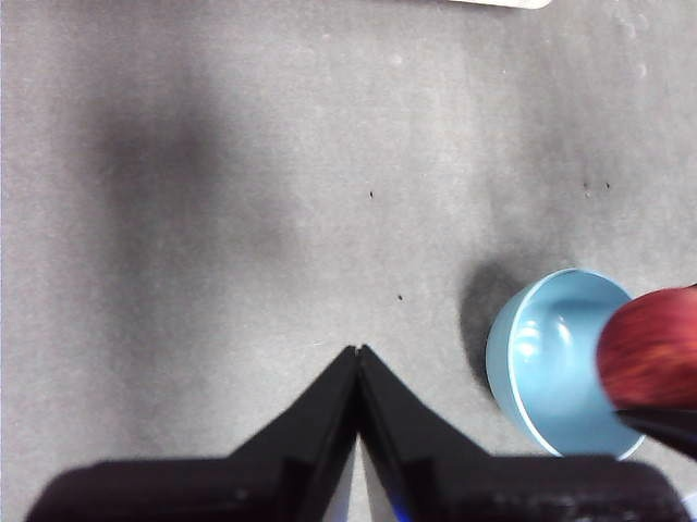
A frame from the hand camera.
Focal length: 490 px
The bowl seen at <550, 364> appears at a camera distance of 36.0 centimeters.
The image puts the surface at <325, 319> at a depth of 30.9 centimeters.
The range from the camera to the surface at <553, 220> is 38.6 centimeters.
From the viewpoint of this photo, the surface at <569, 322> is 36.3 centimeters away.
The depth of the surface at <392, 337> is 32.2 centimeters.
